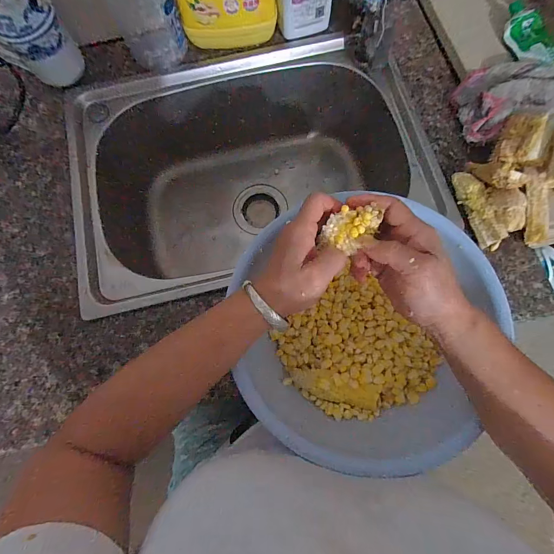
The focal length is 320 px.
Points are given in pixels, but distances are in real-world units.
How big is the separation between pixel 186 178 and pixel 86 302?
0.316m

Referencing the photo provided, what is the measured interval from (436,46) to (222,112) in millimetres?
379

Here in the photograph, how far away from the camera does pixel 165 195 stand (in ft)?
2.003

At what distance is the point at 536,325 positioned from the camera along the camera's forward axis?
1127mm

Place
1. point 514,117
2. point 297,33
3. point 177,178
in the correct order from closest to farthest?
point 514,117 → point 297,33 → point 177,178

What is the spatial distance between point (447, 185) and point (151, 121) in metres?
0.494

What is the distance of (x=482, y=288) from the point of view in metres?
0.330

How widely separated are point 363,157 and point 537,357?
3.396ft

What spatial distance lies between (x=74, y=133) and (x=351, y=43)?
46.6cm

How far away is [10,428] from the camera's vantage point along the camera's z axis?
387mm

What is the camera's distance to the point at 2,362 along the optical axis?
1.348 feet

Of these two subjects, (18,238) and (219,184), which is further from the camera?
(219,184)

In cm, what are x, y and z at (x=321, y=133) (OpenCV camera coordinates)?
(8.7, -28.4, 62.8)

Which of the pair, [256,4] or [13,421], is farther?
[256,4]

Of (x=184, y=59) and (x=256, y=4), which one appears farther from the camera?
(x=184, y=59)

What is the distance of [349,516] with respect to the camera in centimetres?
20.9

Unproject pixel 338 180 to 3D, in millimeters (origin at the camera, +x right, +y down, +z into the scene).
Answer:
(127, -198, 653)

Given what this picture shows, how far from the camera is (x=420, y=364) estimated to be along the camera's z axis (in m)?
0.362

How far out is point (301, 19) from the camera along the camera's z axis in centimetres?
49.1

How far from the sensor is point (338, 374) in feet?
1.147

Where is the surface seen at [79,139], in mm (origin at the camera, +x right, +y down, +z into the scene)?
(-305, -212, 489)

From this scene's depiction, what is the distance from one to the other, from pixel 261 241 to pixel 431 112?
1.170 feet

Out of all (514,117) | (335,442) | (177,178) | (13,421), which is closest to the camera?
(335,442)
